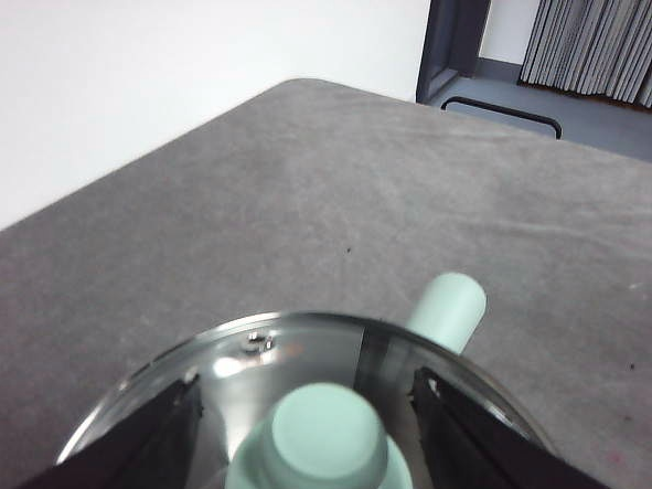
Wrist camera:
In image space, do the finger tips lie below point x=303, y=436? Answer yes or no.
no
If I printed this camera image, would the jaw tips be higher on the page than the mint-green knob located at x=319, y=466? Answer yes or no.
yes
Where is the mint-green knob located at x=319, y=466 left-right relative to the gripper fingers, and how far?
right: 2 mm
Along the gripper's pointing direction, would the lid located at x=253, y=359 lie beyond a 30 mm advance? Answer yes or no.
yes
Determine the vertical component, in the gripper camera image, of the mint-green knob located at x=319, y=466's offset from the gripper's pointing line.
down: 13 mm
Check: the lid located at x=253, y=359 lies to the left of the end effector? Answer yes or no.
yes
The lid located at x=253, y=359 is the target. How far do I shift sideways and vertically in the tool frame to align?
left: 23 mm / down: 33 mm
